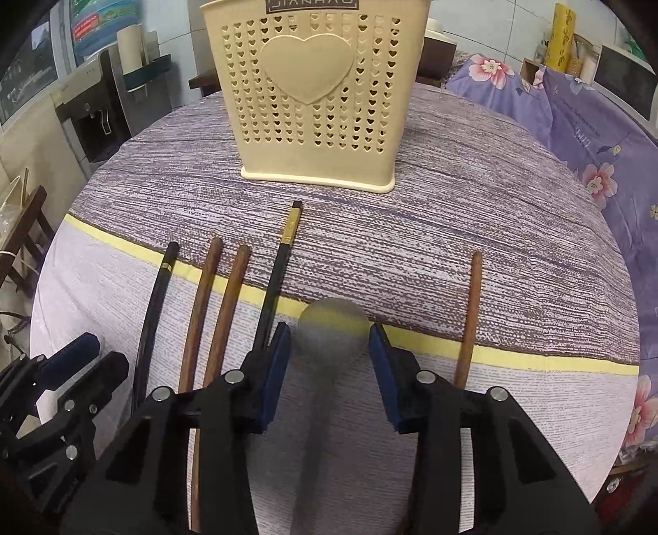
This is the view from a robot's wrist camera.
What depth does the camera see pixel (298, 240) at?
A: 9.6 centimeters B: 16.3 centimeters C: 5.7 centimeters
B
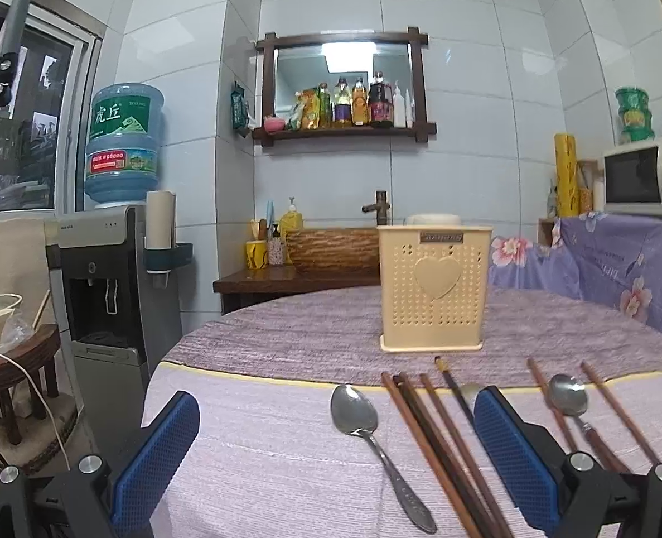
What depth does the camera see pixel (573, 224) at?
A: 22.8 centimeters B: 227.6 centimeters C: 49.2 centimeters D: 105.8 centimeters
D
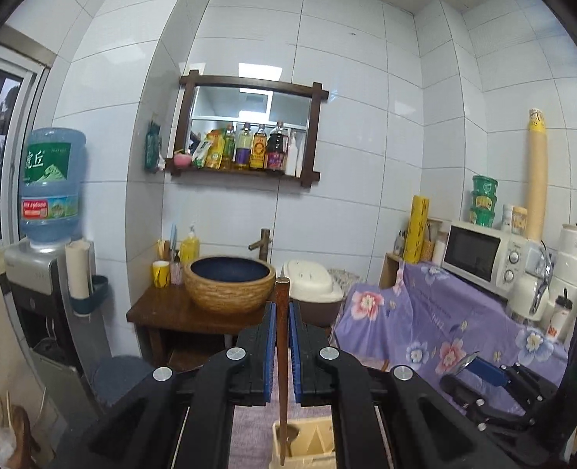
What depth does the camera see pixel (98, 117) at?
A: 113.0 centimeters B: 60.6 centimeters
B
